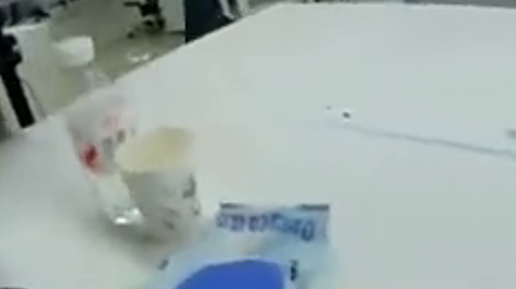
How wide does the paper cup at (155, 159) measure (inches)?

2 in.

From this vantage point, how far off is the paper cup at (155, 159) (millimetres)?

369 mm.

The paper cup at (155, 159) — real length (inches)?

4 in.

